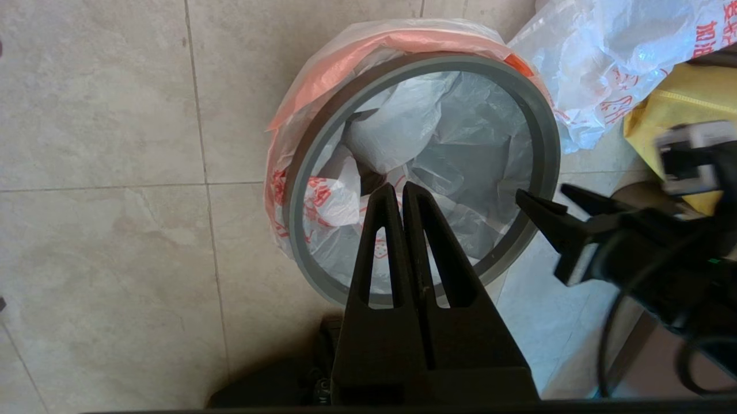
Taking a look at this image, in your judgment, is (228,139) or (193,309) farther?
(193,309)

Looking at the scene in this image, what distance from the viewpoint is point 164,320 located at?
2.107 ft

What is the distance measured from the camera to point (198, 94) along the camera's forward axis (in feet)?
1.618

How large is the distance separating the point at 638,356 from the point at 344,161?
128.0 centimetres

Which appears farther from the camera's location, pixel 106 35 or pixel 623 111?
pixel 623 111

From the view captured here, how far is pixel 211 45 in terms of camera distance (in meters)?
0.470

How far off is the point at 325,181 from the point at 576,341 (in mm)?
1074

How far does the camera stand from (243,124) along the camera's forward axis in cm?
52.4

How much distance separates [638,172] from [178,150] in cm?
84.5

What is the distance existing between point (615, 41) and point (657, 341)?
1000 mm

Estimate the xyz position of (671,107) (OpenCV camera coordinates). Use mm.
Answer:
(501, -171, 600)

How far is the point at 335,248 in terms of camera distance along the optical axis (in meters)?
0.344

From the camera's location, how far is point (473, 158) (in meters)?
0.372

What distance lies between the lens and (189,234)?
58.2 cm

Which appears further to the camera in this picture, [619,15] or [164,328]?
[164,328]

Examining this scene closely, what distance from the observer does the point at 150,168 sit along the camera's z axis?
0.523 metres

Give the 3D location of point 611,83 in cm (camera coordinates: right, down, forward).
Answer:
(34.4, -18.1, 51.6)
